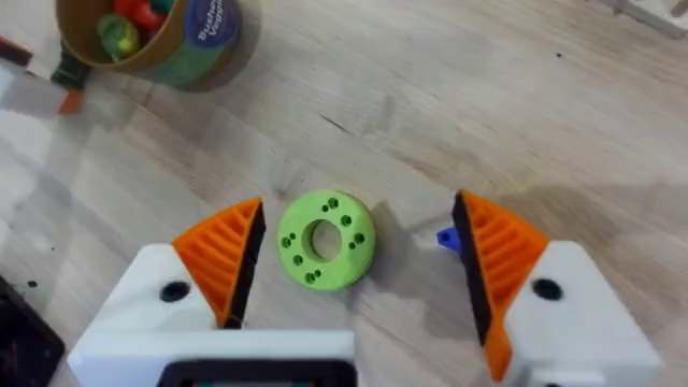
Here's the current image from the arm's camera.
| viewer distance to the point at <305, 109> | 0.38 metres |
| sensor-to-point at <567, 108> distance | 0.31 metres |
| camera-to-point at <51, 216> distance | 0.48 metres |
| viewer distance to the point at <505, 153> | 0.32 metres |
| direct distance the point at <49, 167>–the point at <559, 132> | 0.56 metres |
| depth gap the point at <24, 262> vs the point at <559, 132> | 0.18 metres |
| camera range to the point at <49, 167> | 0.48 metres |
